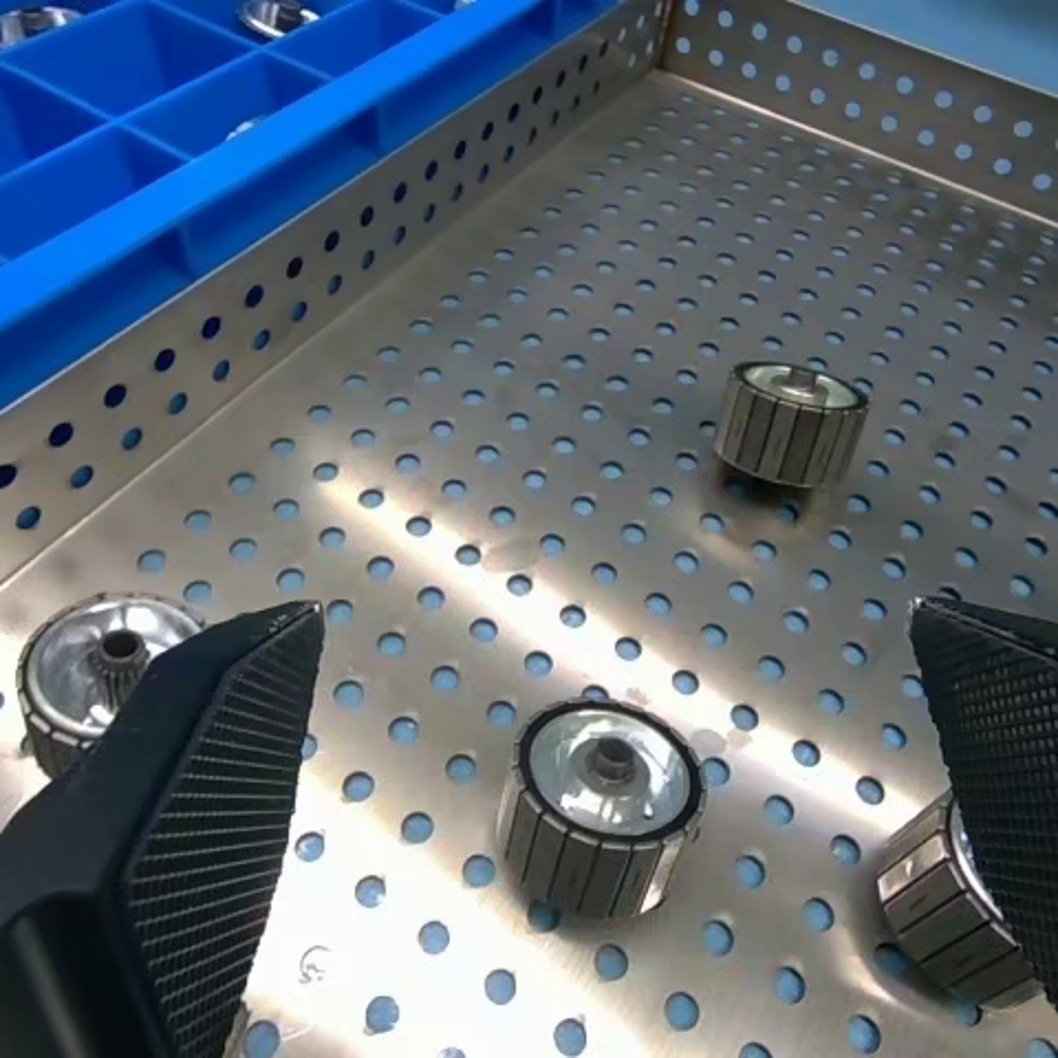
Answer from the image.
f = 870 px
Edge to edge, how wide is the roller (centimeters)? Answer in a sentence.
It's about 3.7 centimetres across.
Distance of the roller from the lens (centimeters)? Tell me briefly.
23.5 centimetres or so.
